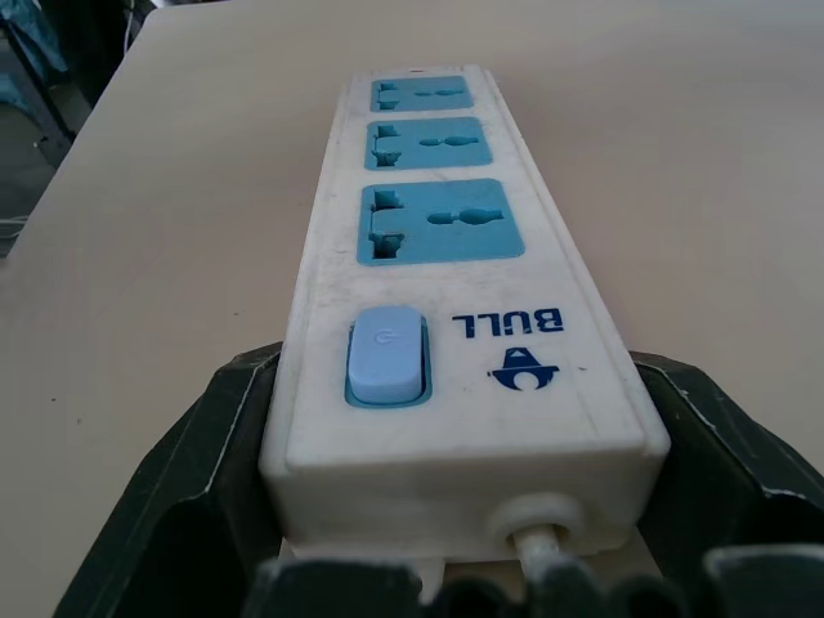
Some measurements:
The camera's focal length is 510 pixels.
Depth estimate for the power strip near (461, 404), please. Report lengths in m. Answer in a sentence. The z-distance from the camera to the power strip near (461, 404) is 0.072 meters.
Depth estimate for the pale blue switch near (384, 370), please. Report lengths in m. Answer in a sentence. The z-distance from the camera to the pale blue switch near (384, 370) is 0.073 meters.
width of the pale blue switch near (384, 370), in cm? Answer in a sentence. The width across the pale blue switch near (384, 370) works out to 1.1 centimeters.
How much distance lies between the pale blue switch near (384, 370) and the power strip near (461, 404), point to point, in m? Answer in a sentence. The direct distance between the pale blue switch near (384, 370) and the power strip near (461, 404) works out to 0.012 meters.
